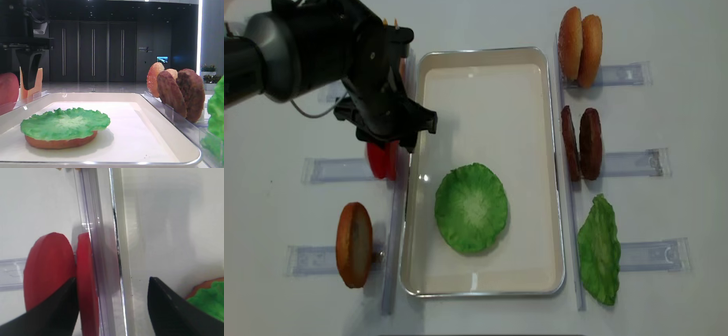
lateral/vertical alignment correction for the flat round red tomato slices @ <52, 269>
In millimetres, please.

42 millimeters left, 10 millimeters up

